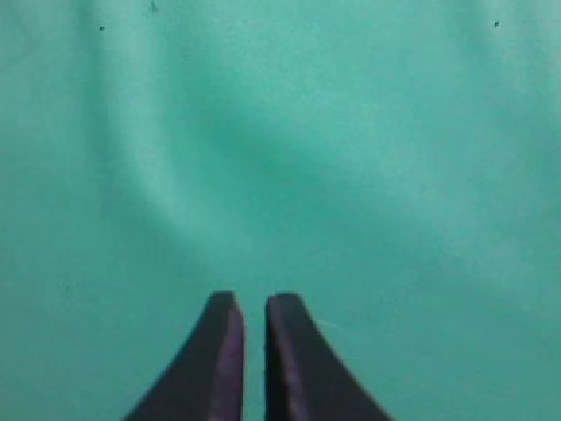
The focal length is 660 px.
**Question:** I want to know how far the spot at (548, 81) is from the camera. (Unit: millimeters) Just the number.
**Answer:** 223

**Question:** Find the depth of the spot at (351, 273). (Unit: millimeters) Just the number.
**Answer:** 228

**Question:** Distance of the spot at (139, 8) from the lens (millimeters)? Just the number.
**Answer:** 237

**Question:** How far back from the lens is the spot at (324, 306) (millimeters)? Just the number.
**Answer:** 230

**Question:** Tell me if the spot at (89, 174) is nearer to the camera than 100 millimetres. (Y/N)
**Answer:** N

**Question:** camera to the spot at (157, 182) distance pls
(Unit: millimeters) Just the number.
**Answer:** 236

